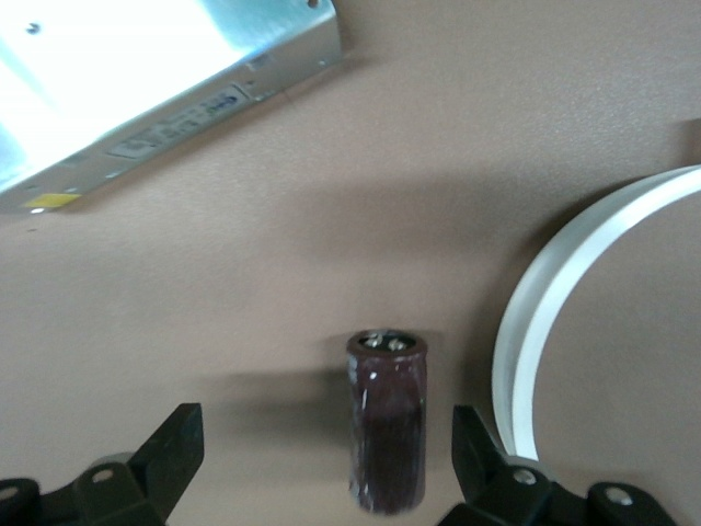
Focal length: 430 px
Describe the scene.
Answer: A dark brown cylinder stands on a plain beige surface, between the two black gripper fingers at the bottom of the view. A shiny metal box with a printed label and a yellow sticker is partly visible at the top left. Part of a white curved object shows on the right.
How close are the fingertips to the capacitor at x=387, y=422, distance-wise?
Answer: 2.8 centimetres
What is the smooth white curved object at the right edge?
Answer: It looks like part of a white ring or hoop, with the rest out of view.
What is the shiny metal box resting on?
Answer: A beige surface
